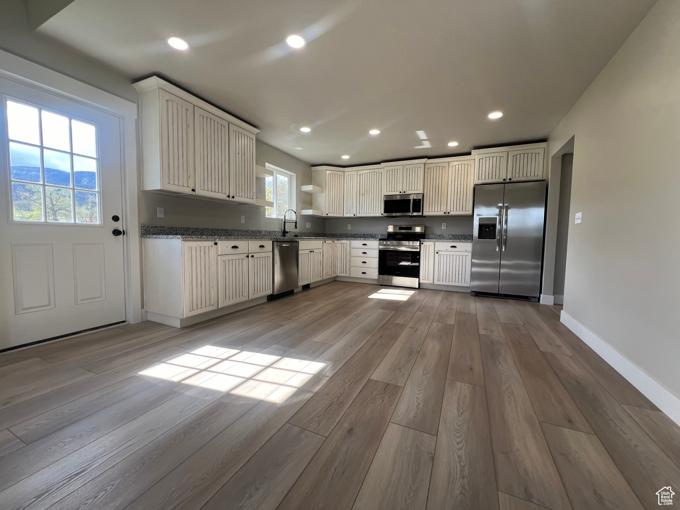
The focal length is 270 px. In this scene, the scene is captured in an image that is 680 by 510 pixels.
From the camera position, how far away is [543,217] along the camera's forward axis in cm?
378

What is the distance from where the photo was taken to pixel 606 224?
2.11 metres

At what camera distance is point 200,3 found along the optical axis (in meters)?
1.70

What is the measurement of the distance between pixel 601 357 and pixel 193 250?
3564 millimetres

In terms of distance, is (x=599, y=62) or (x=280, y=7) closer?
(x=280, y=7)

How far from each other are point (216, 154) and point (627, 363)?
399 cm

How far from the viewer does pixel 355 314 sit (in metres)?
3.11

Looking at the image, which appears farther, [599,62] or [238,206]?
[238,206]

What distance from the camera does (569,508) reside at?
2.85 feet

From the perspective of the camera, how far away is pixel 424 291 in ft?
15.0

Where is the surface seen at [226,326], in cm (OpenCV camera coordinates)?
(-112, 71, 265)

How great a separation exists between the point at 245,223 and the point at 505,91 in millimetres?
3487

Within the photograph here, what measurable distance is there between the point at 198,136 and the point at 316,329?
236 centimetres

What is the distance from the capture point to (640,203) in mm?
1712

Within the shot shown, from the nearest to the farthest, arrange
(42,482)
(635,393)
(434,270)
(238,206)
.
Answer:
(42,482)
(635,393)
(238,206)
(434,270)

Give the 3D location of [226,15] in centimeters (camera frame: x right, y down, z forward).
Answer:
(-76, -161, 179)

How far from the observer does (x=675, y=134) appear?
4.76ft

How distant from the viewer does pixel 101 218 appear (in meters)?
2.45

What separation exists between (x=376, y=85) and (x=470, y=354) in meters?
2.53

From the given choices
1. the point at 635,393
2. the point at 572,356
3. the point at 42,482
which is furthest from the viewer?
the point at 572,356

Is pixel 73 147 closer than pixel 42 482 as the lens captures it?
No

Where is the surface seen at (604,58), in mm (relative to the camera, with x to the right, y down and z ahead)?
(2118, -1568, 2143)

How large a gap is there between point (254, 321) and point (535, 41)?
3.35 m
